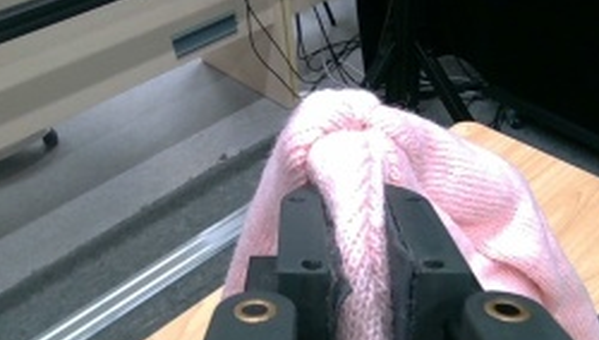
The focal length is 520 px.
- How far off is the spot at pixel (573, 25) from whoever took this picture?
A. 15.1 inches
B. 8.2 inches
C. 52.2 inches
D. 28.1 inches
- C.
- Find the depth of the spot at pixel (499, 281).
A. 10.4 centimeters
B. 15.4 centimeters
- B.
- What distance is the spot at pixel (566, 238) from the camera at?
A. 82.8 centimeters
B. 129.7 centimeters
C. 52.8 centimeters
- C.
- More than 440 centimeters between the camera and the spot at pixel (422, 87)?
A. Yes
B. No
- B.
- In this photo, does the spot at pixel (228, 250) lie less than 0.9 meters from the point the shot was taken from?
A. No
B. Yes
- A.
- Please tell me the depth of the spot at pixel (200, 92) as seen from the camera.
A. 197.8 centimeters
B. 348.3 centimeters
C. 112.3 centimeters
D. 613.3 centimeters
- A.
